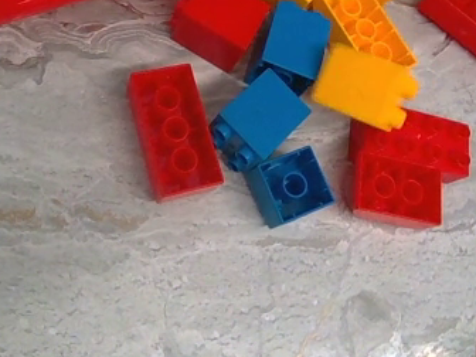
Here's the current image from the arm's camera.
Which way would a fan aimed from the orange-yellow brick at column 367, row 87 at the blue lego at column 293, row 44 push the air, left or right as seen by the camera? left
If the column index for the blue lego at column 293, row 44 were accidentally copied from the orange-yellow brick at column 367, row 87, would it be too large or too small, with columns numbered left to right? too large
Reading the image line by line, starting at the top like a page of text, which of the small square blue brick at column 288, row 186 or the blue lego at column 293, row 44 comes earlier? the blue lego
